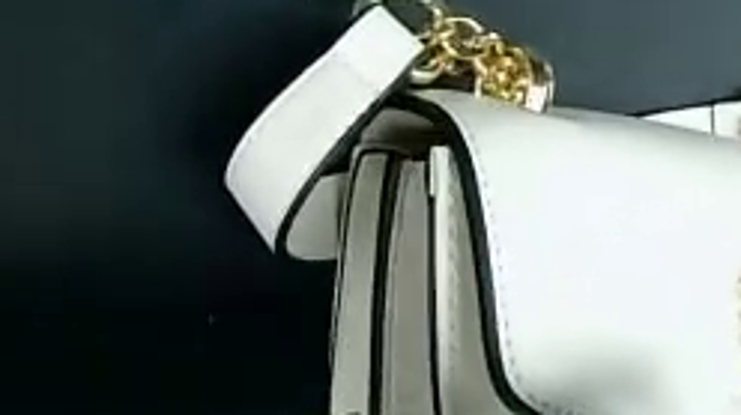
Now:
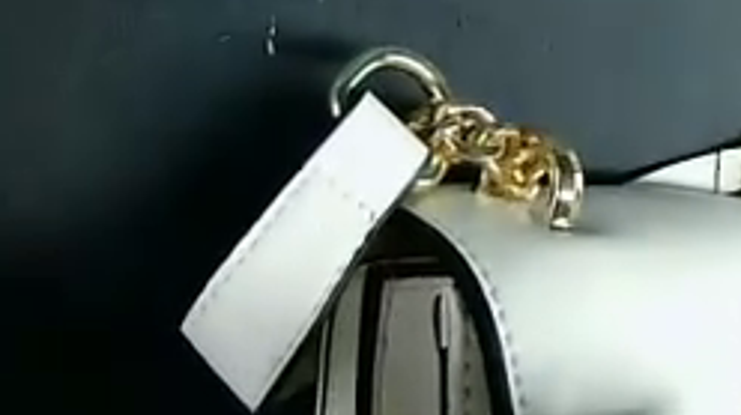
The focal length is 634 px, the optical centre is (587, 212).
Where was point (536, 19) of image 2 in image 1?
out of view
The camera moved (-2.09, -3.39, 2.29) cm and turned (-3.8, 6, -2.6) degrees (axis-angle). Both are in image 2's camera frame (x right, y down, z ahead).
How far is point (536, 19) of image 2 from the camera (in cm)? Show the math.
Match in image 1: out of view, so can't triangulate
Depth: about 15.2 cm
